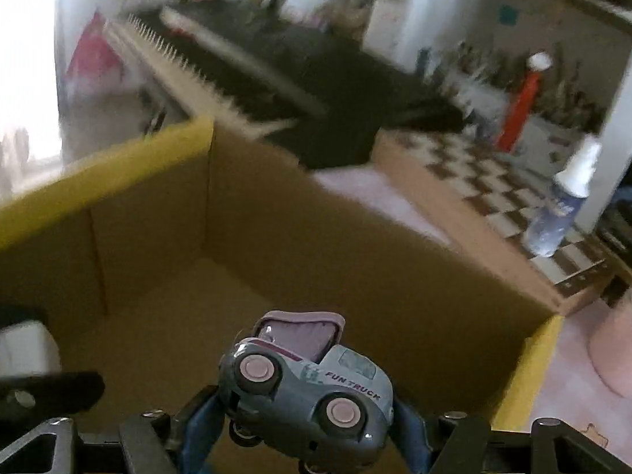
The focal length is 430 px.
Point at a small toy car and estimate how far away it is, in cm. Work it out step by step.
Position in the image: (294, 389)
Opposite edges: (231, 349), (387, 431)
Apparent span = sqrt((387 - 231)^2 + (431 - 349)^2) = 176 px
True span: about 5.2 cm
Distance = focal length * true span / apparent span = 430 * 5.2 / 176 = 12.7 cm
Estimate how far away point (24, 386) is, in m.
0.12
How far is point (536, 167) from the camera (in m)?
0.58
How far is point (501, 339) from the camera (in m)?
0.21
